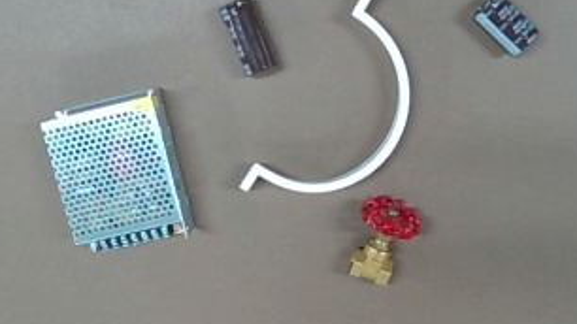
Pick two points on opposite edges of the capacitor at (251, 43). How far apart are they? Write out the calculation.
Real span ≈ 6.5 cm
Opposite edges: (234, 1), (265, 74)
Apparent span = √((265 - 234)² + (74 - 1)²) = 79 px
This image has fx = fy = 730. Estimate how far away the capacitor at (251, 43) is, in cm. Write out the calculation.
Distance from the camera = focal length × real span / apparent span = 730 × 6.5 / 79 = 60.1 cm
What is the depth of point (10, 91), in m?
0.649
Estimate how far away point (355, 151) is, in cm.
63.6
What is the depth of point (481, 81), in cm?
61.8
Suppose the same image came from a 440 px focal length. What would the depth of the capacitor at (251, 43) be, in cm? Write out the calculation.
Distance from the camera = focal length × real span / apparent span = 440 × 6.5 / 79 = 36.2 cm
